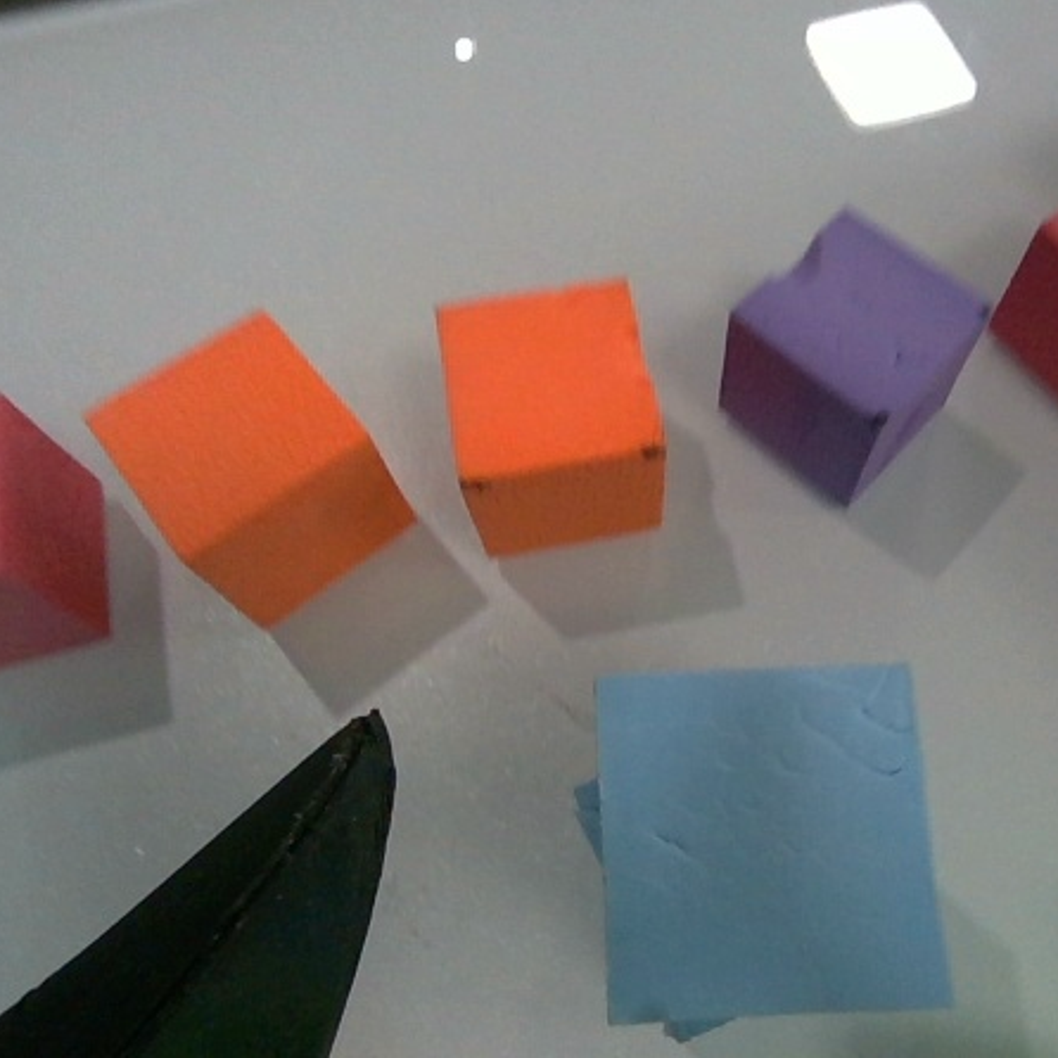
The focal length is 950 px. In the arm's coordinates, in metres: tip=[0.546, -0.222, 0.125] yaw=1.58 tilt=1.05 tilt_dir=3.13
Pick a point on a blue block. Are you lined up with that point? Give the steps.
Blue block: pixel (767, 857)
Spot straight below the gripper: (694, 835)
Error right in the picture ≈ 0.013 m
Error up in the picture ≈ -0.003 m
Picture right, in the arm's axes = (cos(yaw), sin(yaw)) = (cos(1.58), sin(1.58)) = (-0.009, 1.000)
Picture up, in the arm's axes = (-sin(yaw), cos(yaw)) = (-1.000, -0.009)
Move = error right * picture right + error up * picture up = 0.013 * (-0.009, 1.000) + (-0.003) * (-1.000, -0.009) = (0.003, 0.013) m
Target = tip + move = (0.546, -0.222) + (0.003, 0.013) = (0.549, -0.209) m
Length of the move = sqrt(0.003^2 + 0.013^2) = 0.013 m
Lined up (within 0.02 m)? 0.013 < 0.02, so yes
